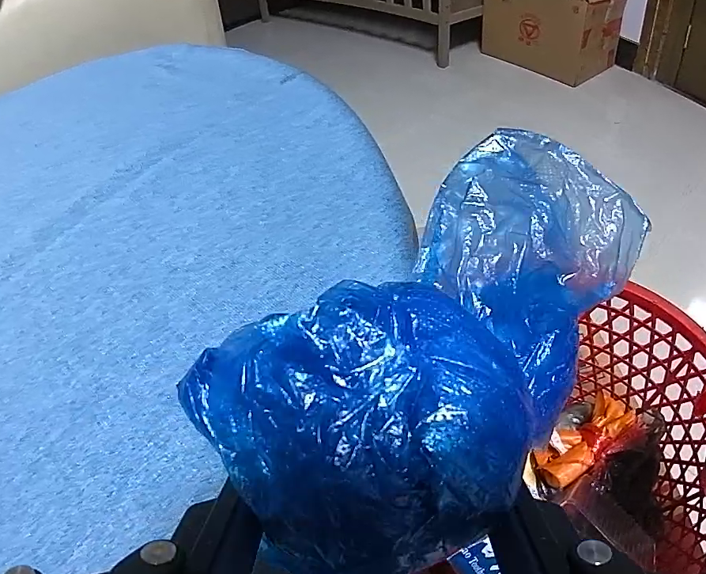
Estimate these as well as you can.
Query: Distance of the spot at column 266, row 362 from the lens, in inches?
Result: Roughly 3.4 inches
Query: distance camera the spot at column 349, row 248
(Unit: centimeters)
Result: Roughly 24.4 centimeters
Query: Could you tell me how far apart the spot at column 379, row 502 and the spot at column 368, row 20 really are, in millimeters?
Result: Roughly 2401 millimeters
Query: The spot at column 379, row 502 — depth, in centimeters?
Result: Roughly 8.0 centimeters
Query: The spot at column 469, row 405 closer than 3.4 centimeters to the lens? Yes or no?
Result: No
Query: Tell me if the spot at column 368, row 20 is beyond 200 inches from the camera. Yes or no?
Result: No
